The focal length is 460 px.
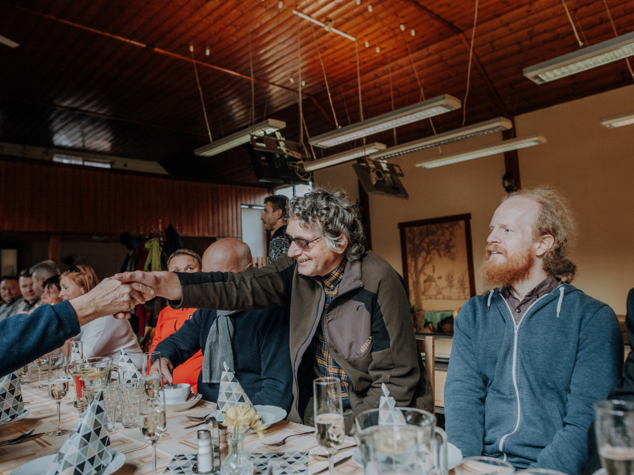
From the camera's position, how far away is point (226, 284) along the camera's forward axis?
6.59ft

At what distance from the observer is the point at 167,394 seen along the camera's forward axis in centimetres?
184

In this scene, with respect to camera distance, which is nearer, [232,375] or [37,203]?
[232,375]

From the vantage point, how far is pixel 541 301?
66.0 inches

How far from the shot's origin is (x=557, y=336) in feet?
5.25

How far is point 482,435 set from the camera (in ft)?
5.47

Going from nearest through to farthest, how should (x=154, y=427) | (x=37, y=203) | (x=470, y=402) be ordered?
(x=154, y=427)
(x=470, y=402)
(x=37, y=203)

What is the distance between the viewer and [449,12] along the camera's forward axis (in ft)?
19.4

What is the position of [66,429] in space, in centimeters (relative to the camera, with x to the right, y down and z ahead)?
(-90, 69, 166)

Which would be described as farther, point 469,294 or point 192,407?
point 469,294

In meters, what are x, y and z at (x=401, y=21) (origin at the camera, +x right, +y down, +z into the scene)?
(1.10, -2.80, 5.96)

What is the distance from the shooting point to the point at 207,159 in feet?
36.4

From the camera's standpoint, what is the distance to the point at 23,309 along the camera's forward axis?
17.2ft

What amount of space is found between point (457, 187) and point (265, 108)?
396 cm

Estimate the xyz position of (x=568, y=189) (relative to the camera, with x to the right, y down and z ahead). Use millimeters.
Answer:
(4148, -788, 7605)

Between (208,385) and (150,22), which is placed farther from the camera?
(150,22)

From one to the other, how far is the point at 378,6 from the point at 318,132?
4.10 metres

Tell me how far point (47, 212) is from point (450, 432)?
348 inches

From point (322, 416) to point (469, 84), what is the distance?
7493 mm

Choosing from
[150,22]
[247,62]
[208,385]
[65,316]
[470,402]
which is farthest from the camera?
[247,62]

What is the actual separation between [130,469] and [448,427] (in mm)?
1072

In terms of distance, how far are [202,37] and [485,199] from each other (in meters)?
5.60

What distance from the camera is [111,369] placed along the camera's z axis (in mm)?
1759
